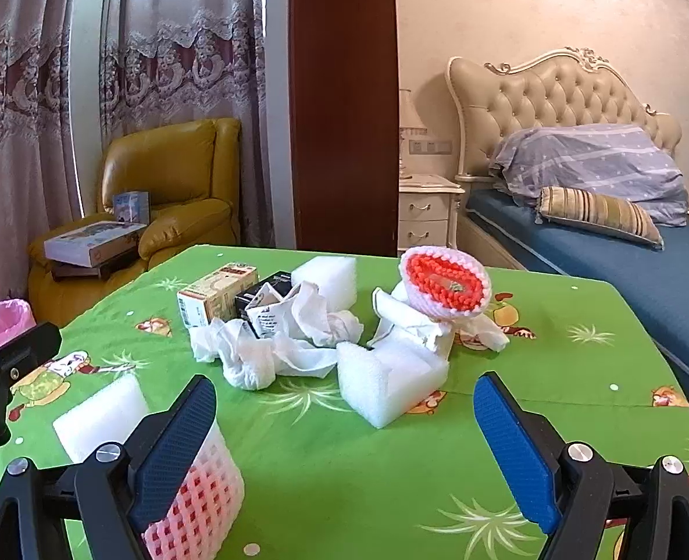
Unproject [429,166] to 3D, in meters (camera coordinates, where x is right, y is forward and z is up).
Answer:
(0.499, 1.990, 0.665)

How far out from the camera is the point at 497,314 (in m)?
0.419

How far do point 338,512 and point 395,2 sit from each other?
99.1cm

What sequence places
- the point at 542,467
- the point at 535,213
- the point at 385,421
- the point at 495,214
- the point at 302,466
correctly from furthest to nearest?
1. the point at 495,214
2. the point at 535,213
3. the point at 385,421
4. the point at 302,466
5. the point at 542,467

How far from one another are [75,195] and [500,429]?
210.2 centimetres

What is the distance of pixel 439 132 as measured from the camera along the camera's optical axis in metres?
1.900

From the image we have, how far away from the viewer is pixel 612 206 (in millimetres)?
1079

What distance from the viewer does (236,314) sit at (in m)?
0.422

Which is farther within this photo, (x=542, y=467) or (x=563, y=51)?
(x=563, y=51)

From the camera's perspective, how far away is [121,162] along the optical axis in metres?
1.583

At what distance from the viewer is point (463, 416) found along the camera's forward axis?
27.5 centimetres

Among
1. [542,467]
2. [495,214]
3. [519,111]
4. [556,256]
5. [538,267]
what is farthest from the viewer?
[519,111]

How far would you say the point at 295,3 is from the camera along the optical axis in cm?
69.7

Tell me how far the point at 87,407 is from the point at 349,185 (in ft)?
2.588

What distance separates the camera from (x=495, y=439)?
0.304 ft

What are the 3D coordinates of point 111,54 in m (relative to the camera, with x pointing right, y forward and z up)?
(-1.408, 1.499, 1.366)

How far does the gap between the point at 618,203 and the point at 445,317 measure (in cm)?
130.0

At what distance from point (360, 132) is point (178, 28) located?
5.324ft

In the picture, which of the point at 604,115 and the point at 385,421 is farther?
the point at 604,115

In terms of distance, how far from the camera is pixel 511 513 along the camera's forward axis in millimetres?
184

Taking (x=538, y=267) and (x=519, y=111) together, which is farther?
(x=519, y=111)

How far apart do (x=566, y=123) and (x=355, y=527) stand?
2.337 meters

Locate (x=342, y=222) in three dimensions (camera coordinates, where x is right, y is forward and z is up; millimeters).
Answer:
(-6, 930, 150)
